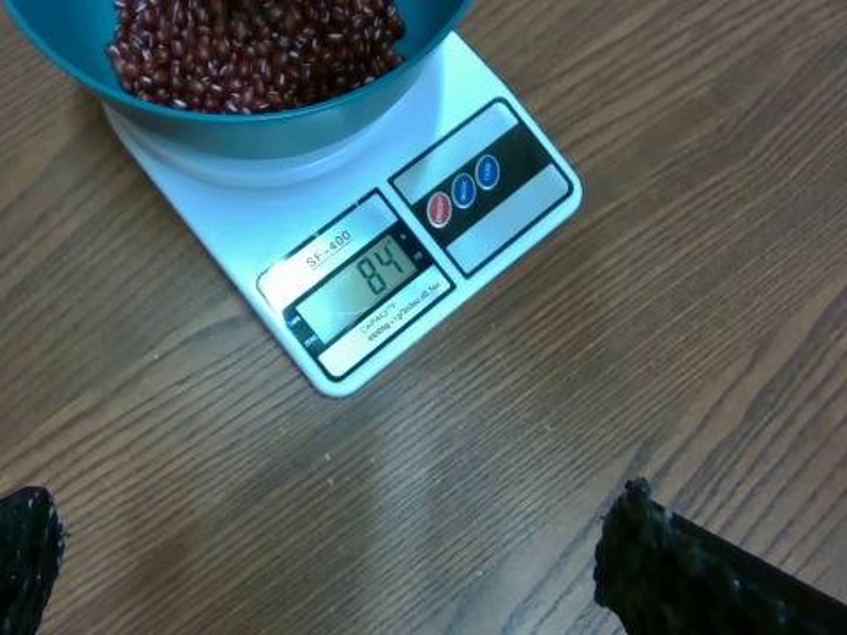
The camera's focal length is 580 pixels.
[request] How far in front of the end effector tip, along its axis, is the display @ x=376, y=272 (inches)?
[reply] 6in
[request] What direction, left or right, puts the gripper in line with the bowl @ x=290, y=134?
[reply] Left
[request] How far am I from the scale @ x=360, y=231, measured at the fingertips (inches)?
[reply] 7in
